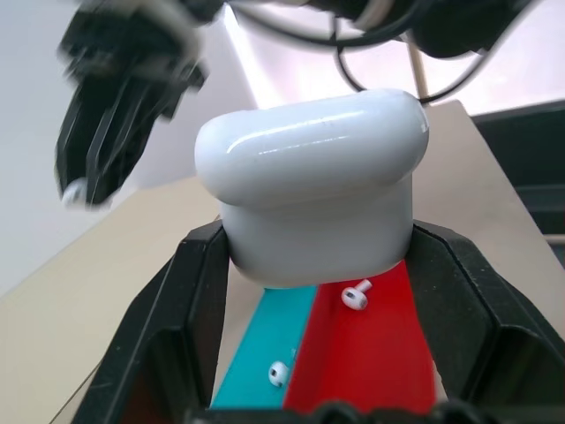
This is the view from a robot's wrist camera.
[request] Estimate how far from the lens the surface at x=264, y=382 is. (Unit: cm)
[reply] 23 cm
[request] How far from the camera would you say the surface at x=171, y=286 is? (Unit: cm)
[reply] 7 cm
[request] Tell me the distance between the camera and the surface at x=456, y=275. (Unit: cm)
[reply] 7 cm
[request] Does the surface at x=179, y=30 appear closer to the camera than the surface at x=421, y=132 in this picture? True or false?
[reply] false
[request] Estimate depth: the surface at x=562, y=344. (Unit: cm)
[reply] 6 cm
[request] The surface at x=562, y=344 to the surface at x=421, y=132, how far? (Unit: cm)
[reply] 4 cm
[request] I want to know how far the surface at x=456, y=275 is from the surface at x=171, y=286. (Unit: cm)
[reply] 6 cm
[request] Depth of the surface at x=265, y=208 from the viewer? (Unit: cm)
[reply] 8 cm
